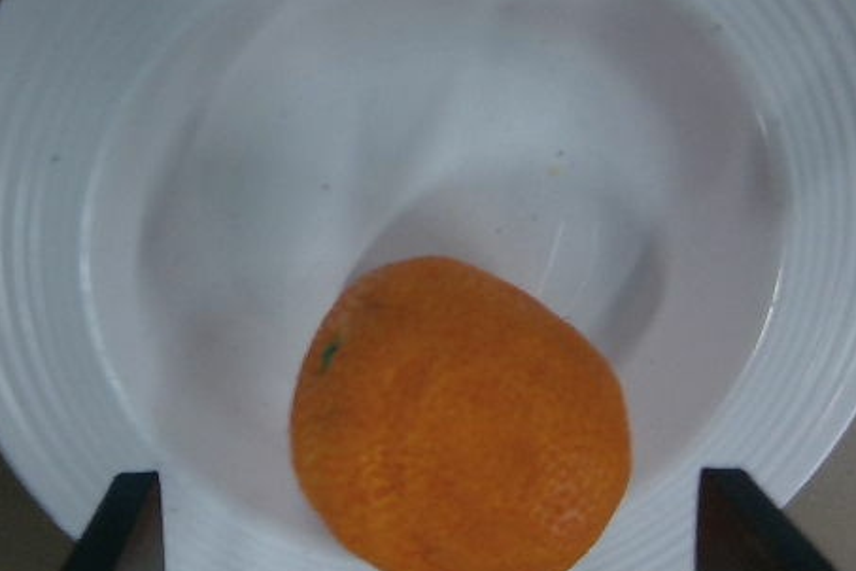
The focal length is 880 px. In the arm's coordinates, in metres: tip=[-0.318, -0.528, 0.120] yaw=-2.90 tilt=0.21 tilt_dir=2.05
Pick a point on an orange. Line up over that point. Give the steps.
Orange: pixel (458, 422)
Going straight down, the gripper lands at: (393, 344)
Error right in the picture ≈ 0.014 m
Error up in the picture ≈ -0.015 m
Picture right, in the arm's axes = (cos(yaw), sin(yaw)) = (cos(-2.90), sin(-2.90)) = (-0.971, -0.239)
Picture up, in the arm's axes = (-sin(yaw), cos(yaw)) = (0.239, -0.971)
Move = error right × picture right + error up × picture up = 0.014 × (-0.971, -0.239) + (-0.015) × (0.239, -0.971) = (-0.017, 0.011) m
Goal = tip + move = (-0.318, -0.528) + (-0.017, 0.011) = (-0.335, -0.517) m
Length of the move = √((-0.017)² + 0.011²) = 0.02025 m
Lined up before the move (within 0.02 m)? 0.02025 ≥ 0.02, so no
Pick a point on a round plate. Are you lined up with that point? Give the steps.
Round plate: pixel (475, 4)
Going straight down, the gripper lands at: (393, 344)
Error right in the picture ≈ 0.026 m
Error up in the picture ≈ 0.076 m
Picture right, in the arm's axes = (cos(yaw), sin(yaw)) = (cos(-2.90), sin(-2.90)) = (-0.971, -0.239)
Picture up, in the arm's axes = (-sin(yaw), cos(yaw)) = (0.239, -0.971)
Move = error right × picture right + error up × picture up = 0.026 × (-0.971, -0.239) + 0.076 × (0.239, -0.971) = (-0.007, -0.080) m
Goal = tip + move = (-0.318, -0.528) + (-0.007, -0.080) = (-0.325, -0.608) m
Length of the move = √((-0.007)² + (-0.080)²) = 0.080 m
Lined up (within 0.02 m)? 0.080 ≥ 0.02, so no
